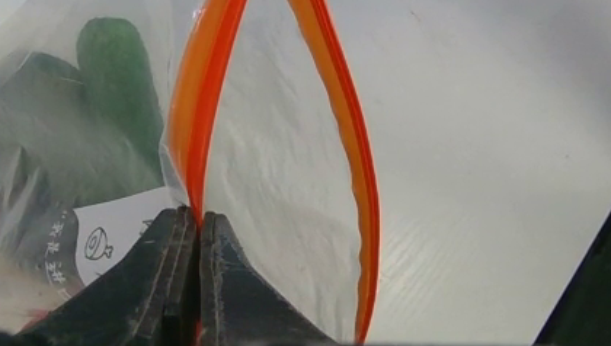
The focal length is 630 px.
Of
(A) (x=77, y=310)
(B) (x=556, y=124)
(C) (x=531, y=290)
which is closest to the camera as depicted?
(A) (x=77, y=310)

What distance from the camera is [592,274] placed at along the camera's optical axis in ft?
1.567

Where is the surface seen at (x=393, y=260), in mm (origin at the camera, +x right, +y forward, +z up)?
(55, 421, -56)

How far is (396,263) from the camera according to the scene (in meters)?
0.421

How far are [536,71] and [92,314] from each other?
517mm

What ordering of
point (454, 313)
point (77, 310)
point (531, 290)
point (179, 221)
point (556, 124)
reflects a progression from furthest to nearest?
1. point (556, 124)
2. point (531, 290)
3. point (454, 313)
4. point (179, 221)
5. point (77, 310)

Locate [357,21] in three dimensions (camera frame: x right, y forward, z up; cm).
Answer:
(3.8, 49.0, 11.7)

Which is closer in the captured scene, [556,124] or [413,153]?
[413,153]

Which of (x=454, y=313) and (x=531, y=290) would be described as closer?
(x=454, y=313)

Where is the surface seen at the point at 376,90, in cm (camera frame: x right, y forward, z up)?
(5.0, 47.0, 6.0)

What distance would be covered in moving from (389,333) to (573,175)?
21.3 cm

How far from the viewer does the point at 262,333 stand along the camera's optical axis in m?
0.079

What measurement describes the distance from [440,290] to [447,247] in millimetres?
31

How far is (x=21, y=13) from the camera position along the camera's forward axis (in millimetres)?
380

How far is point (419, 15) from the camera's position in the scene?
517mm

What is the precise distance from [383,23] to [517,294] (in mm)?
219

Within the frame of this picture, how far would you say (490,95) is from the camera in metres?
0.512

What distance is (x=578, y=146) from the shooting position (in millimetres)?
527

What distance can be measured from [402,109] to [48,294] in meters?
0.319

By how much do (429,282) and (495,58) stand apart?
206 millimetres

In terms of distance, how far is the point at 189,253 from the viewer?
0.382 ft

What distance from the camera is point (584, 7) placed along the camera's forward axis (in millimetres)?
599
